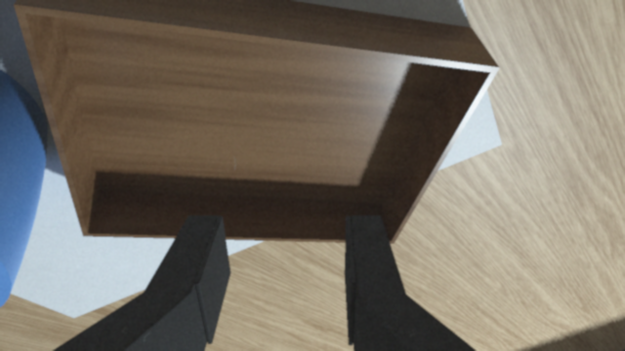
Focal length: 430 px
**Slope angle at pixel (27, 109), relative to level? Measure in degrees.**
78 degrees

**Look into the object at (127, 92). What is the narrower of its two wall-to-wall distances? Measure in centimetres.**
11cm

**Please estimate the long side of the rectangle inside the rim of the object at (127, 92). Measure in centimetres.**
15cm

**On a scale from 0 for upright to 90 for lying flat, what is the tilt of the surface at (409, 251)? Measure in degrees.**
90 degrees

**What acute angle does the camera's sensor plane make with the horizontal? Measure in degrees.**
48 degrees

